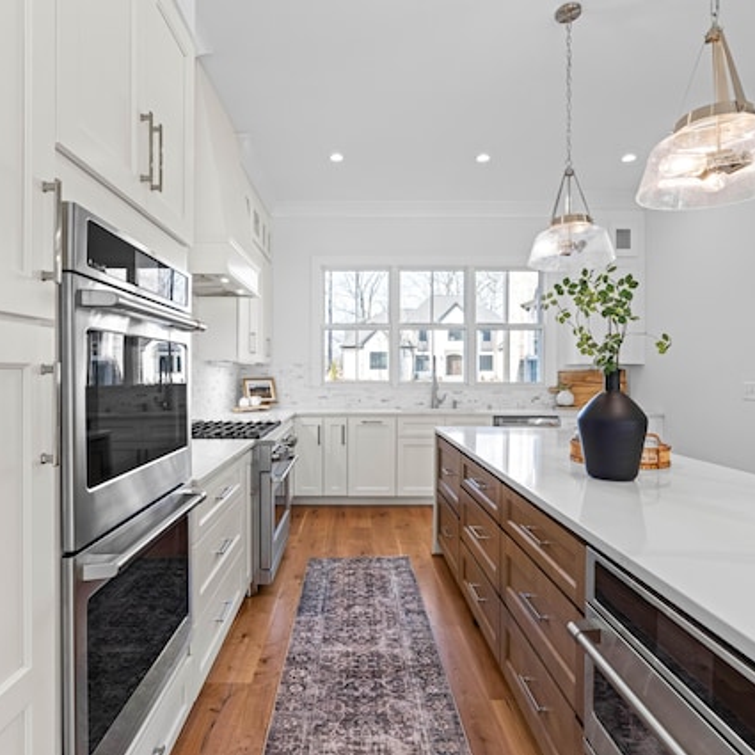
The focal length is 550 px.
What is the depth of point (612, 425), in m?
1.723
